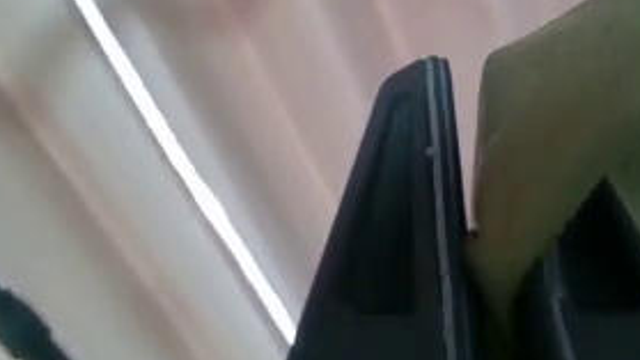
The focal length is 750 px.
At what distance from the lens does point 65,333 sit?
3.021 feet

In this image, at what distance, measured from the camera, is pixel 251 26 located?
783mm

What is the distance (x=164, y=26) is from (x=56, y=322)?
0.382 m

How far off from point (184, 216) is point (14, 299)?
29.1 cm

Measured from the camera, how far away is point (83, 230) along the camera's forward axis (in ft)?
2.925

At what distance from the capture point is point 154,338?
1.003 m

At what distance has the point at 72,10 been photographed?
697mm

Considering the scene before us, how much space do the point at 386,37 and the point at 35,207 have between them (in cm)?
41.8

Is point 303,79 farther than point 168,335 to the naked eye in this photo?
No

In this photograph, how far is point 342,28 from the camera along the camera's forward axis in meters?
0.782

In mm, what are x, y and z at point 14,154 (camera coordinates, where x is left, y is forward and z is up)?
(309, 810, 28)

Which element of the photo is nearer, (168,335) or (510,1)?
(510,1)

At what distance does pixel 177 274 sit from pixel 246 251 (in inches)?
3.73

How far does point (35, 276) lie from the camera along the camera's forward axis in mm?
873

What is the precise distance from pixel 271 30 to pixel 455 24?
20.5 centimetres

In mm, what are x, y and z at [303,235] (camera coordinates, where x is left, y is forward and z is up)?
(18, 940, -65)

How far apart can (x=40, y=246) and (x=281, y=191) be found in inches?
10.45

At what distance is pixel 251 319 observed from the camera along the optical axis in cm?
96.8

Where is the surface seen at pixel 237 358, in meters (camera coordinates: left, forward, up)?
(0.106, 1.035, -0.233)

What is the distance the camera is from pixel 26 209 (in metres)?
0.838
